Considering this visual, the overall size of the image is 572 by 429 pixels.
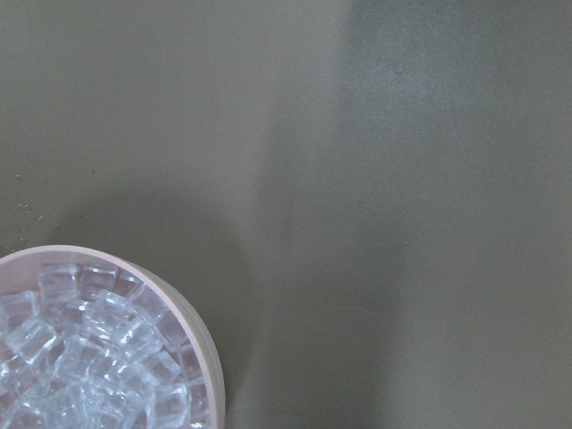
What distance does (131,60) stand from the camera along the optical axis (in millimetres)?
363

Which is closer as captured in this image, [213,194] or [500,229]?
[500,229]

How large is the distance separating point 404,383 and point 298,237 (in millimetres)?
131

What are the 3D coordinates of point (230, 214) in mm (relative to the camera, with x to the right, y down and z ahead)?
(-46, 1, 333)

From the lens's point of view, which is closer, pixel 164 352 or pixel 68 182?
pixel 164 352

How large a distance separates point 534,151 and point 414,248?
11.0 centimetres

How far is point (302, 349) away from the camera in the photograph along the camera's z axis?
31.2 cm

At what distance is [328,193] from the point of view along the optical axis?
0.320 m

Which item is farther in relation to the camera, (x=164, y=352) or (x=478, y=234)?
(x=478, y=234)

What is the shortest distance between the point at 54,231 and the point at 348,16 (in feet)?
1.010

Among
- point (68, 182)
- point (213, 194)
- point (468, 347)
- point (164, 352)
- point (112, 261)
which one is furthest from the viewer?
point (68, 182)

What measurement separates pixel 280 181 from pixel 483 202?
151mm

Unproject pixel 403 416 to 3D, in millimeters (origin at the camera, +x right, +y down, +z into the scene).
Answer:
(83, 145, 295)

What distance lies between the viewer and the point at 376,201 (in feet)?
1.028

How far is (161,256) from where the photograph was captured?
34.0 cm

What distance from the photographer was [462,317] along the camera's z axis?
0.295m

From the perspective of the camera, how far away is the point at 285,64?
33.8 centimetres

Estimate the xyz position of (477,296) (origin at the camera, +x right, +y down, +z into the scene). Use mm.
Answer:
(136, 59, 294)

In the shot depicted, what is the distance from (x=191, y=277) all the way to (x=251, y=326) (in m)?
0.062

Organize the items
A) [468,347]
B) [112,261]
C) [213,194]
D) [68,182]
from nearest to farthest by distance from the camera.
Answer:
[112,261], [468,347], [213,194], [68,182]

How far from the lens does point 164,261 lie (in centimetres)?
33.9

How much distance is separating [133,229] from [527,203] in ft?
1.004

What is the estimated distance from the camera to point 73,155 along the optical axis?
1.194ft
